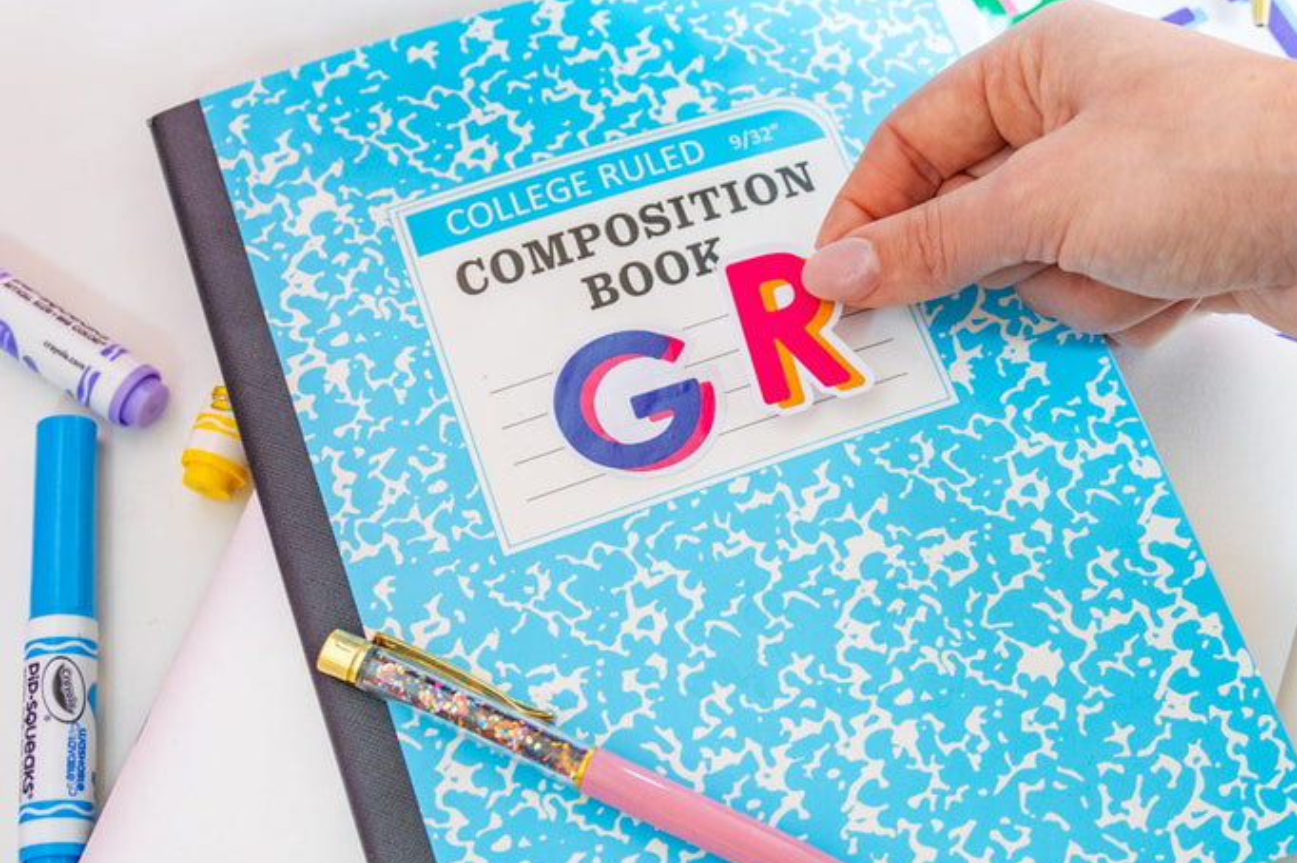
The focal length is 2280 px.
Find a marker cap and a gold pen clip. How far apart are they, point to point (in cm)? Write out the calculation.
Marker cap: pixel (63, 517), depth ≈ 50.5 cm
Gold pen clip: pixel (457, 677), depth ≈ 47.3 cm
Difference across the image ≈ 9.6 cm
Depth difference = 50.5 - 47.3 = 3.2 cm
Total distance = √(difference across the image² + depth difference²) = √(9.6² + 3.2²) = 10.1 cm
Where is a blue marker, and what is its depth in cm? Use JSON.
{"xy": [61, 658], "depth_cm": 49.6}
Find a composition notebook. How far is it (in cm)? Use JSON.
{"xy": [706, 535], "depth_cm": 49.0}
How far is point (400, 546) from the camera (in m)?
0.488
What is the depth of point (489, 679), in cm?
47.8
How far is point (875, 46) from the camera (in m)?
0.540
